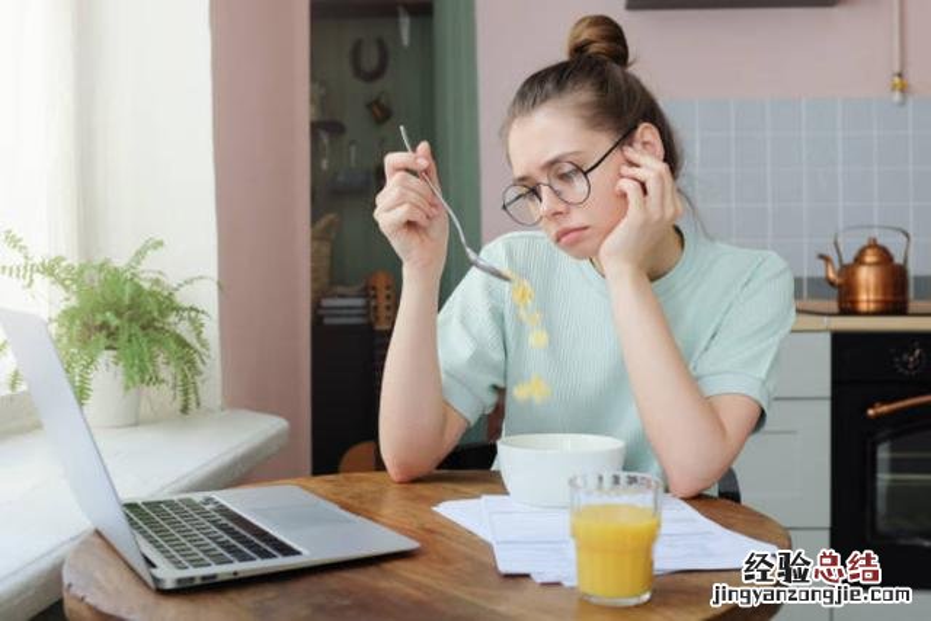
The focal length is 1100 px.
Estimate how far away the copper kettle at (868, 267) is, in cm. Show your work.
Edge pixels: (816, 256), (909, 256)
Real span: about 23.8 cm
Apparent span = 909 - 816 = 93 px
Distance = focal length * real span / apparent span = 1100 * 23.8 / 93 = 281.5 cm
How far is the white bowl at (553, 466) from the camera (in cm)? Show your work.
Edge pixels: (495, 464), (623, 467)
Real span: about 13.5 cm
Apparent span = sqrt((623 - 495)^2 + (467 - 464)^2) = 128 px
Distance = focal length * real span / apparent span = 1100 * 13.5 / 128 = 116.0 cm
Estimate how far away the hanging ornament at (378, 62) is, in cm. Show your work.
Edge pixels: (364, 39), (364, 82)
Real span: about 21.2 cm
Apparent span = 82 - 39 = 43 px
Distance = focal length * real span / apparent span = 1100 * 21.2 / 43 = 542.3 cm
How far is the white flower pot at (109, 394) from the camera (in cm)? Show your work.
Edge pixels: (112, 351), (112, 428)
Real span: about 13.9 cm
Apparent span = 428 - 351 = 77 px
Distance = focal length * real span / apparent span = 1100 * 13.9 / 77 = 198.6 cm
